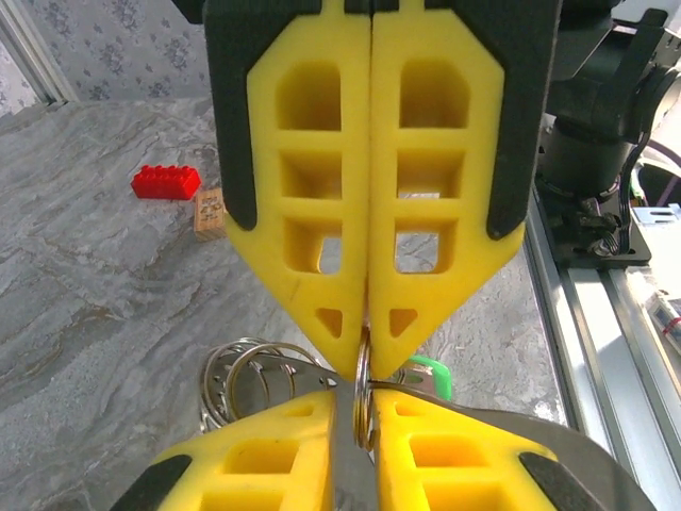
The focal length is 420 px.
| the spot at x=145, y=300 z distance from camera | 13.7 inches |
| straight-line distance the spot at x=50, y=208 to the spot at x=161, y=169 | 5.3 inches |
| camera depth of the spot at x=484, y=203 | 2.6 inches |
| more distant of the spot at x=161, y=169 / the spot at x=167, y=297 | the spot at x=161, y=169 |
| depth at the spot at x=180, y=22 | 24.9 inches |
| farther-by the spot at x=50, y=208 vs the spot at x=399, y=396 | 14.6 inches |
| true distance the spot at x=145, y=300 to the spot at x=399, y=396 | 12.5 inches |
